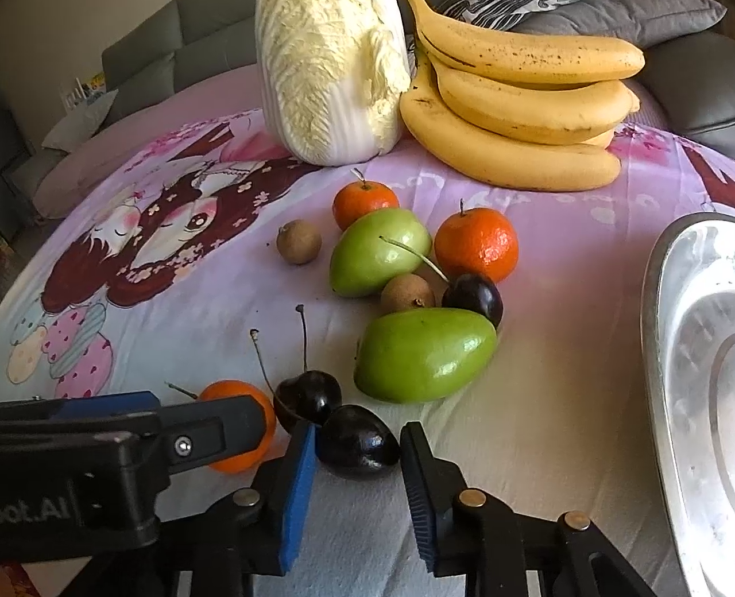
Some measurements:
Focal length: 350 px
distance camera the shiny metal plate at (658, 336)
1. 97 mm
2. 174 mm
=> 1
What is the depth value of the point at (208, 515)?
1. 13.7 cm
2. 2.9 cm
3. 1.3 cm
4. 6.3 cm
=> 4
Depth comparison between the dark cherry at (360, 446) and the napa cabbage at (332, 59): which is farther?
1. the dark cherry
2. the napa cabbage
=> 2
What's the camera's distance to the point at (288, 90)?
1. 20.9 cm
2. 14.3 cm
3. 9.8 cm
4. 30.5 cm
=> 1
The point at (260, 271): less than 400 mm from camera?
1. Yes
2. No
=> 1
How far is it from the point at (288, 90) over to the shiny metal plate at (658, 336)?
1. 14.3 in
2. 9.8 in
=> 2
